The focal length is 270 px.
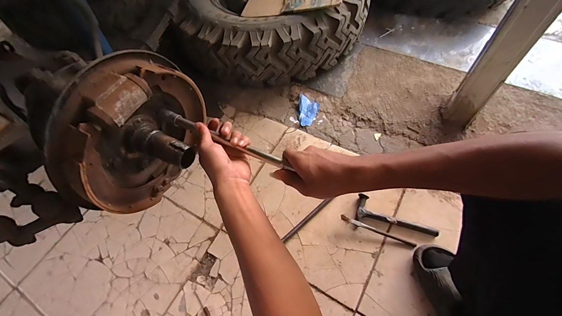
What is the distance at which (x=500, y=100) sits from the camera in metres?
0.851

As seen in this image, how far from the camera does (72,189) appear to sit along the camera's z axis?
14.80 inches

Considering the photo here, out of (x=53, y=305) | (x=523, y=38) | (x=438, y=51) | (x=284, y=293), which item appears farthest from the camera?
(x=438, y=51)

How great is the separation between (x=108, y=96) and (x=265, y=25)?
2.000ft

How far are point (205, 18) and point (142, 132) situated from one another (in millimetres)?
614

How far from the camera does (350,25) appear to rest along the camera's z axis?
0.879m

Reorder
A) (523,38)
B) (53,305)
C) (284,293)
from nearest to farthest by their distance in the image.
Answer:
(284,293)
(523,38)
(53,305)

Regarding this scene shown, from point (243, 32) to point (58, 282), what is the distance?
86.9cm

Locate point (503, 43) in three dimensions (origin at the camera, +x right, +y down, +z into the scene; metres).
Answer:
(0.483, -0.248, 0.583)

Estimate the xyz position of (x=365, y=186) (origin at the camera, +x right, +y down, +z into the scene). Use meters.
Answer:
(0.106, 0.036, 0.337)

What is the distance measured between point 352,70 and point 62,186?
0.907 m

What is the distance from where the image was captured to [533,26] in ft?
1.738

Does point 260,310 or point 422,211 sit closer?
point 260,310

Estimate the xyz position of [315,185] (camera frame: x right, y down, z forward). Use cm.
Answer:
(4.7, 3.8, 36.9)

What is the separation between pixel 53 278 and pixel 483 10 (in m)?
1.622

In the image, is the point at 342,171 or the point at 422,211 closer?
the point at 342,171

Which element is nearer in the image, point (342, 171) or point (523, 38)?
point (342, 171)

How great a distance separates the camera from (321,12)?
0.844m

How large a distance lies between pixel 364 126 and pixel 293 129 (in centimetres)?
22.8

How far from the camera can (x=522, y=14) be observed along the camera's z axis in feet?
1.730

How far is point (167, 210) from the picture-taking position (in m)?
0.781

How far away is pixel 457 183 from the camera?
0.315 metres

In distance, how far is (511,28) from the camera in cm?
55.4
